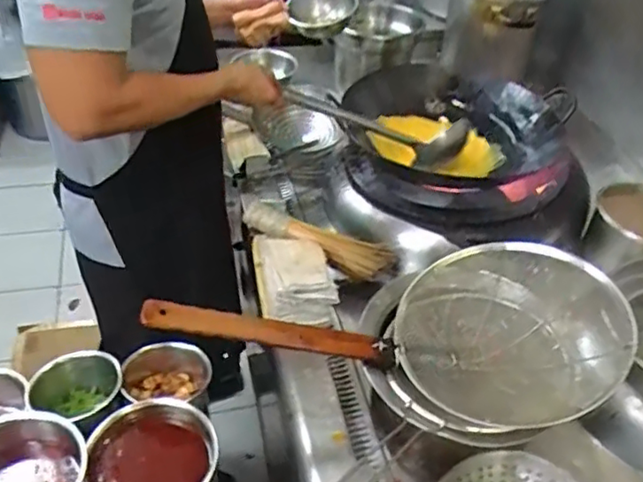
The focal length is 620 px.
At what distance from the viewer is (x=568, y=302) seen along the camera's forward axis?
2.764 ft

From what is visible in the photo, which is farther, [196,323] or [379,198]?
[379,198]

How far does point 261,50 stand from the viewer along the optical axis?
55.03 inches

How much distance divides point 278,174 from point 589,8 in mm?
908

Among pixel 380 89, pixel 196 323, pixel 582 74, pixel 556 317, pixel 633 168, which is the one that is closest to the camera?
pixel 196 323

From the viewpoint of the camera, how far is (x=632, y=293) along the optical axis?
3.319 ft

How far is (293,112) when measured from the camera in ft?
4.626

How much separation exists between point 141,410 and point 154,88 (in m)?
0.418

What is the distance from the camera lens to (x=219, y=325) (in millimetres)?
761

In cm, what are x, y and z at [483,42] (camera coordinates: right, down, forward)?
(37.2, -45.8, 143.6)

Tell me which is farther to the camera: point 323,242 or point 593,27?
point 593,27

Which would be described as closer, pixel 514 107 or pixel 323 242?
pixel 323 242

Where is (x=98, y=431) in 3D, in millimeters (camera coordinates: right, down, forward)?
(-267, 228, 747)

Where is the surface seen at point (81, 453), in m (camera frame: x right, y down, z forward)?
(-0.282, 0.250, 0.735)

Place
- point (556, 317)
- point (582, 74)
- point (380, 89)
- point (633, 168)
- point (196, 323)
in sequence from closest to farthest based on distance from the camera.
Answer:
point (196, 323) < point (556, 317) < point (380, 89) < point (633, 168) < point (582, 74)

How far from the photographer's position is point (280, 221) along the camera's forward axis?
1.092m

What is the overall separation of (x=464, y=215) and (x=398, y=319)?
1.123ft

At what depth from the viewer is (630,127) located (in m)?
1.439

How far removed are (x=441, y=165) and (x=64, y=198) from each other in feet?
2.185

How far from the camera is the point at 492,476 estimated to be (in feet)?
2.584

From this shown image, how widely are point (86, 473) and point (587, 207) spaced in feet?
3.123

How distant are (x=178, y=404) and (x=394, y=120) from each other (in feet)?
2.377

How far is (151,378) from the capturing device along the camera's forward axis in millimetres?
890
